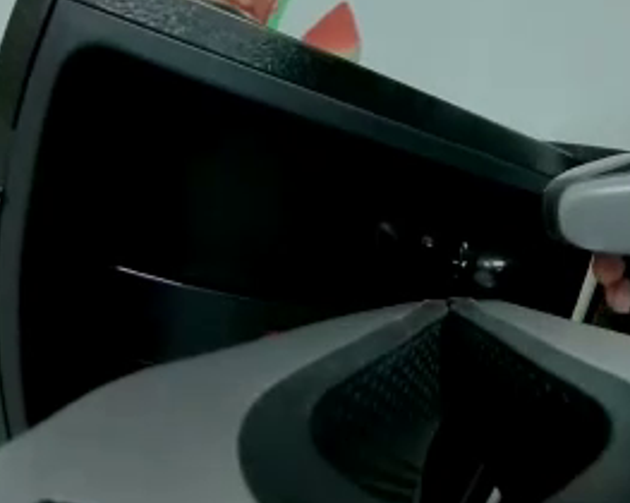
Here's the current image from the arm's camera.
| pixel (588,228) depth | 3.8 inches |
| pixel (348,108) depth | 6.7 inches |
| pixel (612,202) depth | 3.5 inches |
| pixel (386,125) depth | 6.9 inches |
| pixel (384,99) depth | 6.7 inches |
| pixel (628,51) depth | 16.2 inches |
